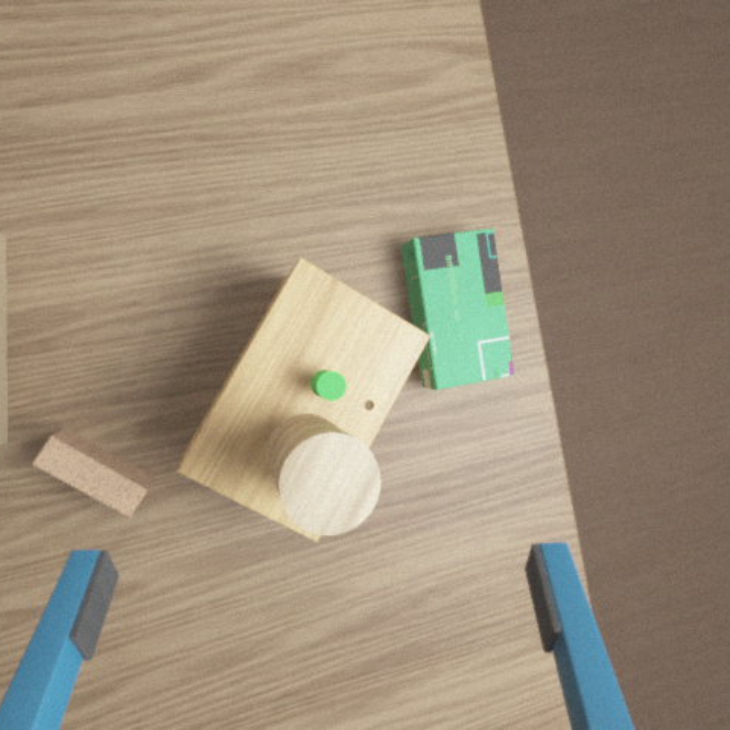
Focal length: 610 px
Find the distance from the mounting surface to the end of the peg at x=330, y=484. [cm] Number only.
7.0

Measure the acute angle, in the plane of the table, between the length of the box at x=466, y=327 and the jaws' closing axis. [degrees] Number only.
82

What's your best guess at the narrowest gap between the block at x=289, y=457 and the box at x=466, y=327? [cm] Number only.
1.5

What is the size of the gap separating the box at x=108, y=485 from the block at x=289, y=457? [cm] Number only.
2.4

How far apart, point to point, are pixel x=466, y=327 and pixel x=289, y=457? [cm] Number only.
17.1

